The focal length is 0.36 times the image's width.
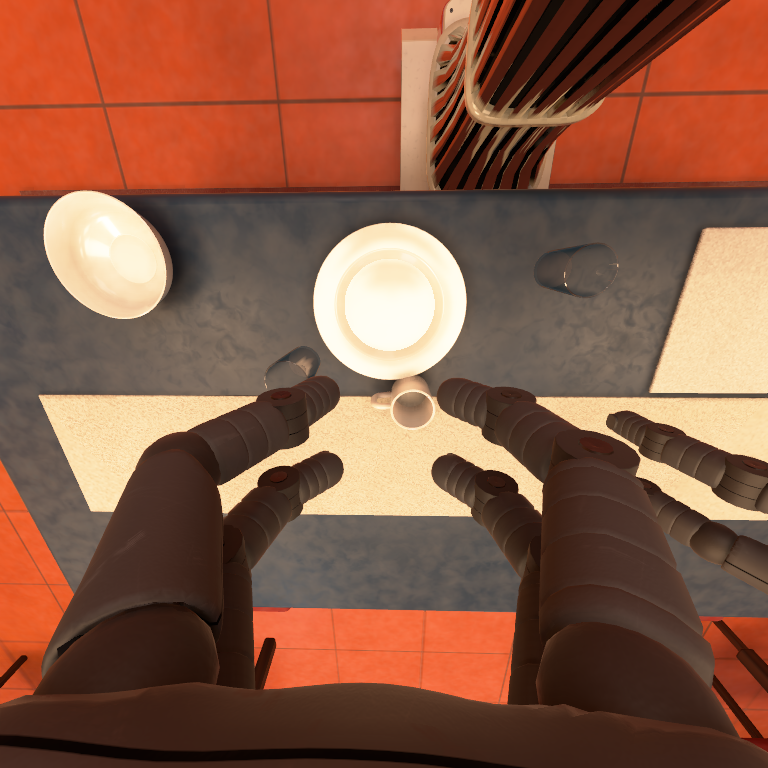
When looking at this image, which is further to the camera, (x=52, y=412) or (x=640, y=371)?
(x=52, y=412)

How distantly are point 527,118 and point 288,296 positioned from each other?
0.559m

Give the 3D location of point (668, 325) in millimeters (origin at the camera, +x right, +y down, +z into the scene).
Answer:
(501, -103, 543)

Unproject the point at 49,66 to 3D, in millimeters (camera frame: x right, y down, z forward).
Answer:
(-1105, -1049, 1018)

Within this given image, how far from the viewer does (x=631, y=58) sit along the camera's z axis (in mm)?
420

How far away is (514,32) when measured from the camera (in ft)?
1.290

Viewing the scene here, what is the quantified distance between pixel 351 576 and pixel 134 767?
903mm

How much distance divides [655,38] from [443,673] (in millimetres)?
3099

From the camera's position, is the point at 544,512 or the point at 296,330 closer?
the point at 544,512

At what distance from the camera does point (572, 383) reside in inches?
23.11

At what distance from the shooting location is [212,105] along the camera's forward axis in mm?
1046

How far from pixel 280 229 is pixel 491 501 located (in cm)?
53.1

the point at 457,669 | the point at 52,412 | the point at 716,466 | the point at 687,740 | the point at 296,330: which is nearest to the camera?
the point at 687,740

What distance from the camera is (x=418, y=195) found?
1.581ft

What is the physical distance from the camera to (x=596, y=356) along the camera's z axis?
56.7 centimetres

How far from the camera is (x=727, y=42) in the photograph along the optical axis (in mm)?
958

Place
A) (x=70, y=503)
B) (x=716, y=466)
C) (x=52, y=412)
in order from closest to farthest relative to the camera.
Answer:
(x=716, y=466), (x=52, y=412), (x=70, y=503)

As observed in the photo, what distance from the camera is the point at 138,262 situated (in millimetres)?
519

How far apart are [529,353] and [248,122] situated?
122.2 centimetres

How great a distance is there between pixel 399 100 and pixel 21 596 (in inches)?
137.64

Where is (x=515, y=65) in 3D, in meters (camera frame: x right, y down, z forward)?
(0.201, -0.486, 0.471)

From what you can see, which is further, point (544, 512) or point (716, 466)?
point (716, 466)

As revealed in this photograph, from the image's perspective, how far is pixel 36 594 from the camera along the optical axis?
199.8 cm
